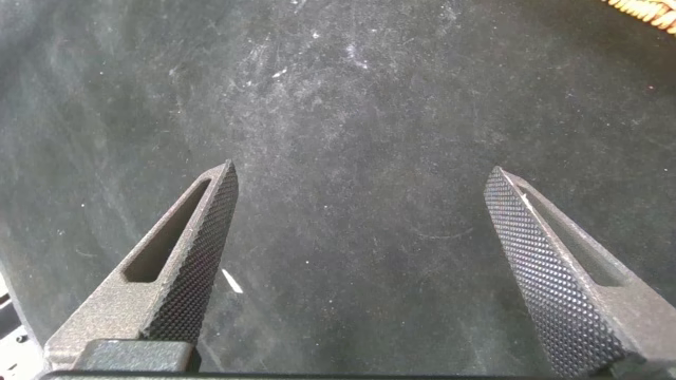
Prompt: How far does point (484, 334) lie from the point of view of this shot in inches? Leave out the unit.
Response: 6.9

Prompt: Estimate the distance that separates point (154, 135) and point (195, 37). In inches, please. Leave out the unit.
Response: 3.4

Prompt: Q: distance between point (465, 128) and point (280, 240) in inches? Leave out the unit.
Response: 5.1

Prompt: Depth estimate for point (465, 128), please. In inches, please. Leave out the unit.
Response: 7.5

Prompt: What is the true 3D distance from point (484, 334) to point (458, 303) in inches? Leave out the unit.
Response: 0.7

Prompt: With point (458, 303) as zero, what's the depth of point (154, 135) in inches? Leave out the unit.
Response: 3.8

Prompt: Tell me the distance from the viewpoint to point (223, 181). In inches, please. Leave out the unit.
Response: 5.0

Prompt: Need depth of point (195, 37) from the camera. In inches, please. Leave out the unit.
Response: 10.8

